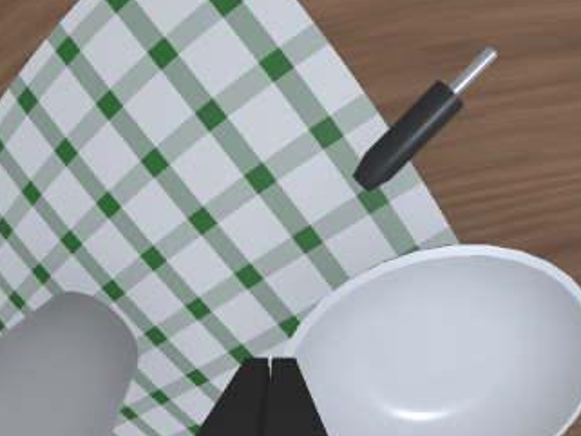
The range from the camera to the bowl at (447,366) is 0.150 m.
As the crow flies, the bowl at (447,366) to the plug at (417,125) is 0.091 m.
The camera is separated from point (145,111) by 0.133 m.
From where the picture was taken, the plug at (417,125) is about 0.115 m away.
